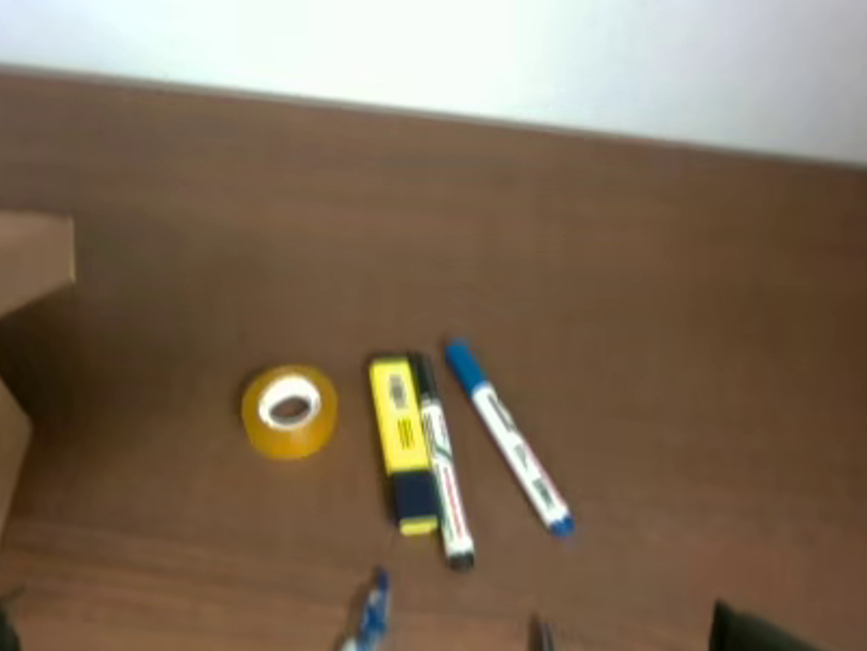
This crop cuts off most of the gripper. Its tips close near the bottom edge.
Prompt: Ignoring left-right and up-down, how far ahead of the fingers along the gripper's axis is the grey pen near x=541, y=641?
Response: About 8.5 inches

Prompt: how far forward along the gripper's pointing direction is the blue pen near x=545, y=500 relative to the finger tips
Response: About 10.7 inches

Prompt: How far left or right should I steer the arm to line up with the blue pen near x=545, y=500?
Response: 3.9 inches to the right

